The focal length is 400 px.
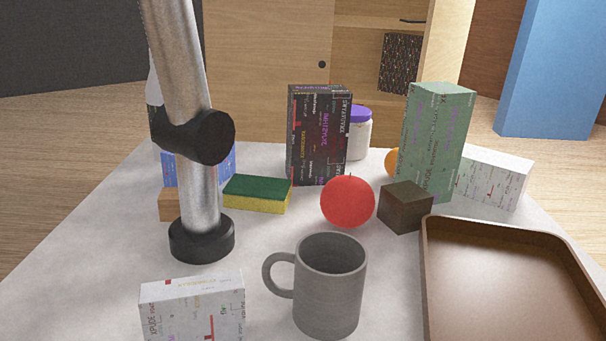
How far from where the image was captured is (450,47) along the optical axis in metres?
1.206

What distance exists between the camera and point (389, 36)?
59.59 inches

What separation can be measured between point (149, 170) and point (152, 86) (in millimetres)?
154

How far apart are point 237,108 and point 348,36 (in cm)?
55.7

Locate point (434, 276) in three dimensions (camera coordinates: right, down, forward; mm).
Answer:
(169, 136, 508)

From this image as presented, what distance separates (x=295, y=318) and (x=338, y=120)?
1.153ft

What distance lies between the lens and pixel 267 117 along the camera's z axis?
4.982 ft

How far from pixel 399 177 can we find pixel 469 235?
15.5 centimetres

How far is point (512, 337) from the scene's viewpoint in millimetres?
425

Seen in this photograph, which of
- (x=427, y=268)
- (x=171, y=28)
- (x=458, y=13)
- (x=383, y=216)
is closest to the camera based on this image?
(x=171, y=28)

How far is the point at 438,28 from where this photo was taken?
1.048m

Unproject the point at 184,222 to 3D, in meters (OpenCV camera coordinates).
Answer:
(-0.152, 0.067, 0.506)

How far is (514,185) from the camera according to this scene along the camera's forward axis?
0.650 metres

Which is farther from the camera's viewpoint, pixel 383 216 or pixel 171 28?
pixel 383 216

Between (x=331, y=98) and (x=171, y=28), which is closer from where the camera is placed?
(x=171, y=28)

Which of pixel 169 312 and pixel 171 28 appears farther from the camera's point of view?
pixel 171 28

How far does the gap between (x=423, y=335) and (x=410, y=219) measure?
0.195 meters

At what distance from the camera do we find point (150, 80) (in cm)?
71.4

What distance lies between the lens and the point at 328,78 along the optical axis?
1440 millimetres

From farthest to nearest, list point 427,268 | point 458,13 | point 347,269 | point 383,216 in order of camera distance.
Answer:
point 458,13 → point 383,216 → point 427,268 → point 347,269

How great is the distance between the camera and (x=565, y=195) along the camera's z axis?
6.784 ft

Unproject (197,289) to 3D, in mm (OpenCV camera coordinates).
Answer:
(-98, 109, 365)

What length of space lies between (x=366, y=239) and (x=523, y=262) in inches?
8.37
